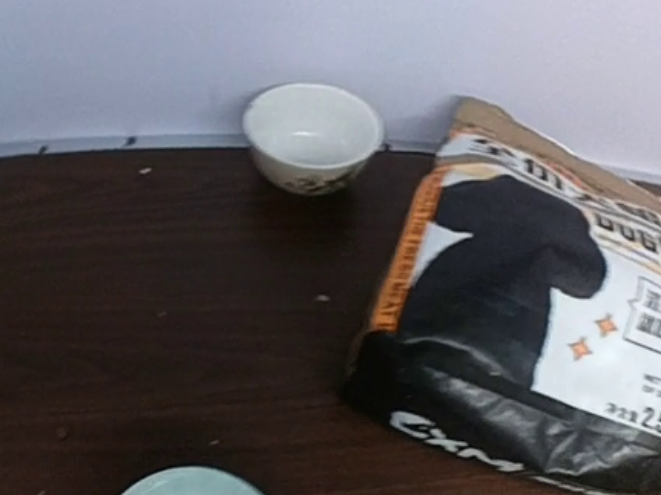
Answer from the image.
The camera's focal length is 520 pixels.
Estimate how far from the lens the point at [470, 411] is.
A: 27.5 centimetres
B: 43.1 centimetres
A
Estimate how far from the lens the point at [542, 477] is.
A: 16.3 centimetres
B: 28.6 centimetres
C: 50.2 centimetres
B
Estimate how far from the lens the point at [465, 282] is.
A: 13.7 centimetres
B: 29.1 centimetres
B
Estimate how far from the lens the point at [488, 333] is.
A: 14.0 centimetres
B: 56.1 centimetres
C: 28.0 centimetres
C
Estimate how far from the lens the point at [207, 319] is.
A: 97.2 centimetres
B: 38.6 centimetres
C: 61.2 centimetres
B
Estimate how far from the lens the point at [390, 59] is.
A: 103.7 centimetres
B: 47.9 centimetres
B
